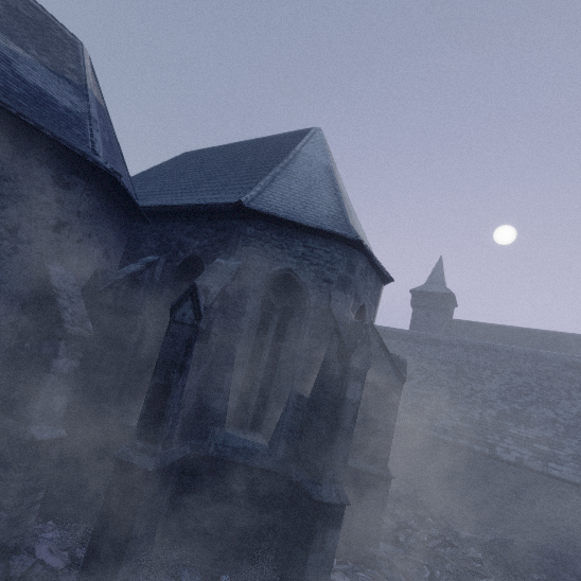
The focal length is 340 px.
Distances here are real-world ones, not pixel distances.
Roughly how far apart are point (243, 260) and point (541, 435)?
1686cm

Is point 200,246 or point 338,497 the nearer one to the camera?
point 338,497

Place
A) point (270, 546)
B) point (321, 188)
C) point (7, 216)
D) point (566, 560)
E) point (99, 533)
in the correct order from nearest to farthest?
point (99, 533) → point (7, 216) → point (270, 546) → point (321, 188) → point (566, 560)

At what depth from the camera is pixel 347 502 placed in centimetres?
608

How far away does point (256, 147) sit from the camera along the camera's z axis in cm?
1178

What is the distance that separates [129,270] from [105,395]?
3.00 m

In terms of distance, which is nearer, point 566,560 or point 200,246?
point 200,246

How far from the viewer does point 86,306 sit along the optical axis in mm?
7387

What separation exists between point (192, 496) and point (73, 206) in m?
6.22

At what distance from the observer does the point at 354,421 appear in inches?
257

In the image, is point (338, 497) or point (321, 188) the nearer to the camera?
point (338, 497)

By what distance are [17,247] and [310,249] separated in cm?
572

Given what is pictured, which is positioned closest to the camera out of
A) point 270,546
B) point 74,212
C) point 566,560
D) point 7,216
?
point 7,216

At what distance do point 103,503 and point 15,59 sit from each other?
8.43 metres

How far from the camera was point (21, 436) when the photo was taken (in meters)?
5.56

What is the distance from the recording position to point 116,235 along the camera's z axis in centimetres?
897

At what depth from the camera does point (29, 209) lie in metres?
6.19

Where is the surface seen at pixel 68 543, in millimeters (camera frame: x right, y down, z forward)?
(-4046, 4598, 5946)

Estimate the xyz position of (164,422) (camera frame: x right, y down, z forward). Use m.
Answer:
(-2.10, 2.20, 5.55)

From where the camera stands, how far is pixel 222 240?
26.2 feet

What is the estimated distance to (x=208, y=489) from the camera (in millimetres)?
6381

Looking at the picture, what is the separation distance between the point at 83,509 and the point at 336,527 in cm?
514

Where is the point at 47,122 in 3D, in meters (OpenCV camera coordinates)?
(-4.59, -3.17, 6.29)
